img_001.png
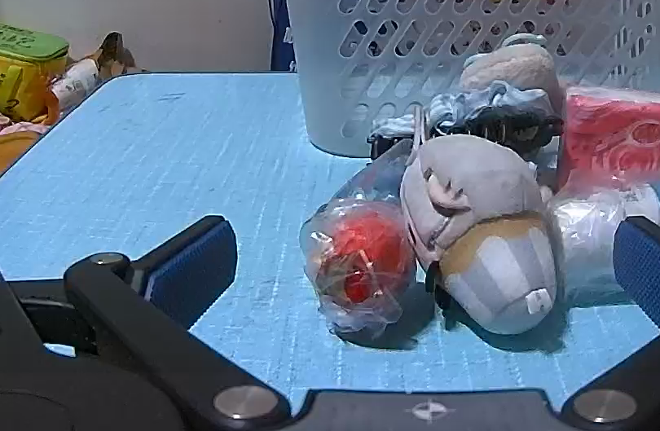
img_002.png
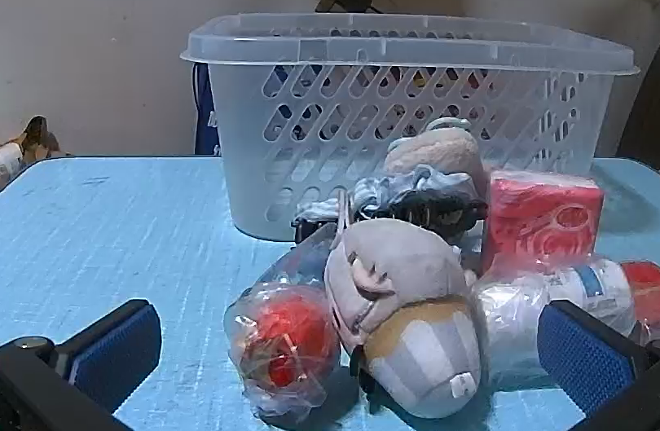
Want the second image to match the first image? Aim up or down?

down

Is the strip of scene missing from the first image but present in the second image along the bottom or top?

top

